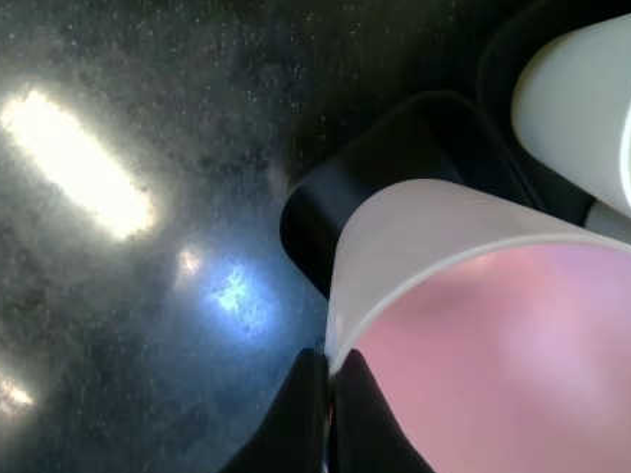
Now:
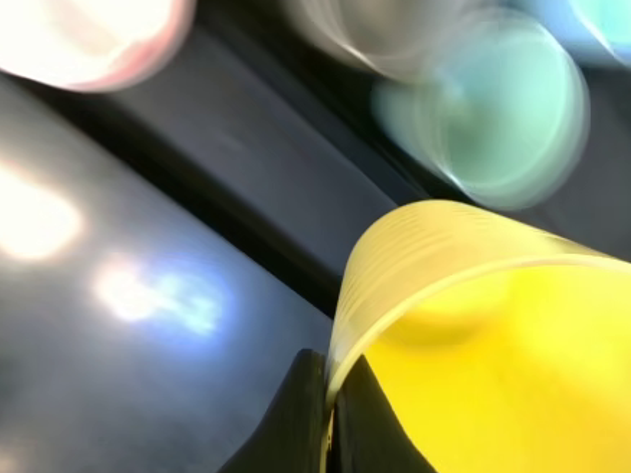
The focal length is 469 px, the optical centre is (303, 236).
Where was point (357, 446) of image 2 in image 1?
on the gripper
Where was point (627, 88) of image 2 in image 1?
out of view
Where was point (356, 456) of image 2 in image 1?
on the gripper
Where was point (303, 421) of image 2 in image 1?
on the gripper
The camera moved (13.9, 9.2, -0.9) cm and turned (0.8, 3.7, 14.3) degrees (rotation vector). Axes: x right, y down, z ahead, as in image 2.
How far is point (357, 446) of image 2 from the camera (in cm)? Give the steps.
In image 1: it moves with the camera, so can't triangulate
Depth ≈ 6.7 cm
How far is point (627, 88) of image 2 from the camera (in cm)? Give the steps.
In image 1: out of view, so can't triangulate
Depth ≈ 31.0 cm
